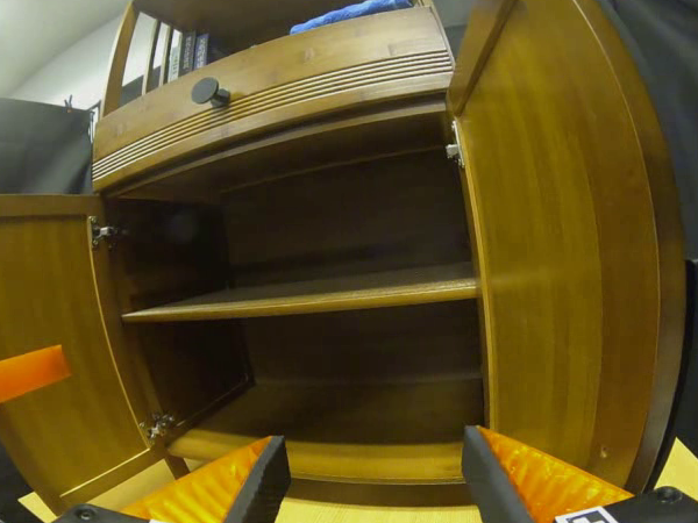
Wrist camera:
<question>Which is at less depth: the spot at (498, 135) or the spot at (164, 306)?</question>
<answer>spot at (498, 135)</answer>
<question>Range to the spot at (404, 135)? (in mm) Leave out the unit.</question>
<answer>476</answer>
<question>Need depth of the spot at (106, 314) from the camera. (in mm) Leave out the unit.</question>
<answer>495</answer>
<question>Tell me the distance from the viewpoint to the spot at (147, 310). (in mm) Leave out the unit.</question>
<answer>540</answer>
